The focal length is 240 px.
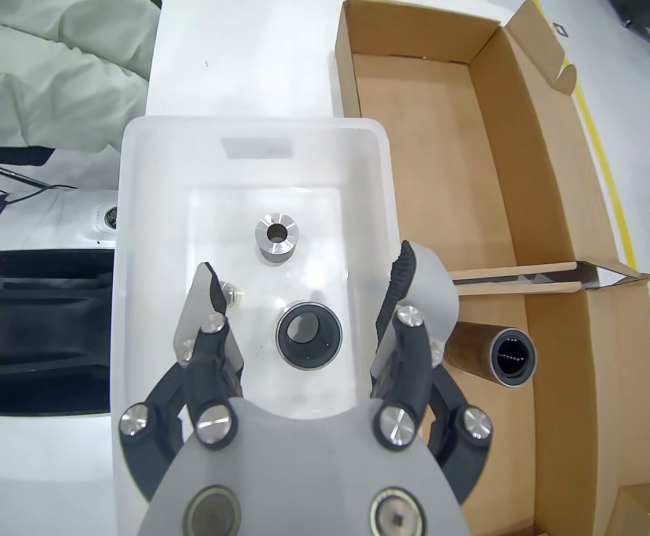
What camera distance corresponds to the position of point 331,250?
0.890 feet

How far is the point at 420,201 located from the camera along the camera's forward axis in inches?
11.54

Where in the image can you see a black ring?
(307, 341)

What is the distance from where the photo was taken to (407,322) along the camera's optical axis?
0.084 m

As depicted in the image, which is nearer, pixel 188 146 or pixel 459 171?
pixel 188 146

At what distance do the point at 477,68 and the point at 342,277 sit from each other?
36.0 centimetres

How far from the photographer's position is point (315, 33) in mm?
319

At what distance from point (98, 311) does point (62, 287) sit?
4.97 inches

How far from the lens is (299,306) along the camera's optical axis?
0.190 meters

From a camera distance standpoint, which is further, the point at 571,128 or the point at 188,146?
the point at 571,128

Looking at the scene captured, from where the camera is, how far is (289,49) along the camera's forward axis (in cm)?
31.0

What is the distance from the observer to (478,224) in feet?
0.977

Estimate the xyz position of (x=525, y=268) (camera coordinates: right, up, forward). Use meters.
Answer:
(0.199, -0.010, 0.225)

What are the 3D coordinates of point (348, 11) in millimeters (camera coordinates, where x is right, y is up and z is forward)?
(33, 283, 262)

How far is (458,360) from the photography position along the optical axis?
9.46 inches

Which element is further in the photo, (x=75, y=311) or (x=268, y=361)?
(x=75, y=311)

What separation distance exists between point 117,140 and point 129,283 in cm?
40.6

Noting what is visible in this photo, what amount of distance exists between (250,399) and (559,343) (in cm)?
34.0
